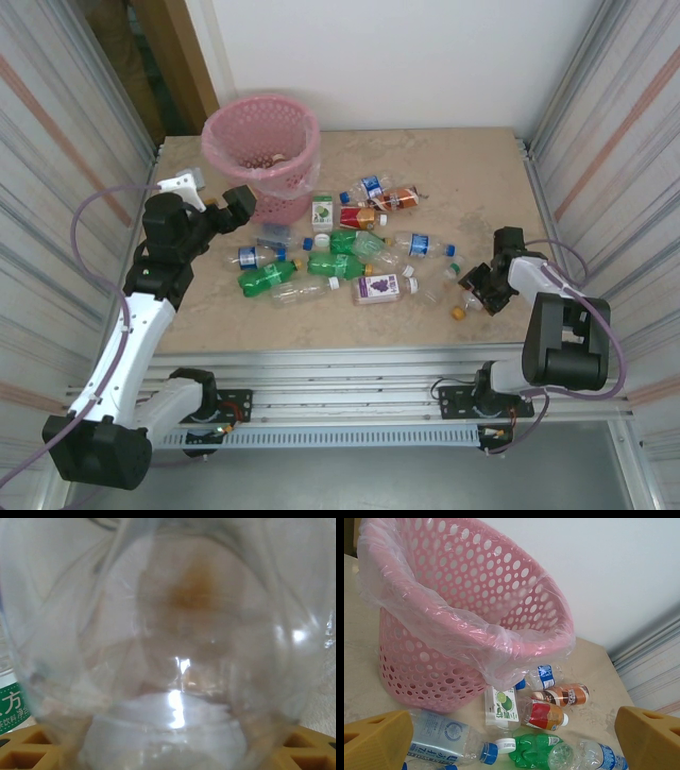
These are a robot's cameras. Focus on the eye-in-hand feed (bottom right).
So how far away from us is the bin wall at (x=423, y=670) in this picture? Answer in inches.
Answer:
I'd say 9.8 inches.
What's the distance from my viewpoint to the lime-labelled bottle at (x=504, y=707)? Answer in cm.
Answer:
About 40.4 centimetres.
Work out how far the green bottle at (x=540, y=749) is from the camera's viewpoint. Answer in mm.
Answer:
It's 384 millimetres away.
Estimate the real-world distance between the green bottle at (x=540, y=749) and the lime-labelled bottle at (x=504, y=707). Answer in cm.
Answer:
They're about 10.3 centimetres apart.
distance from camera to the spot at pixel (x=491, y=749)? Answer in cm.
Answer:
It's 33.9 centimetres away.
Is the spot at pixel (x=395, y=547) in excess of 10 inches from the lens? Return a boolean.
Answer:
false
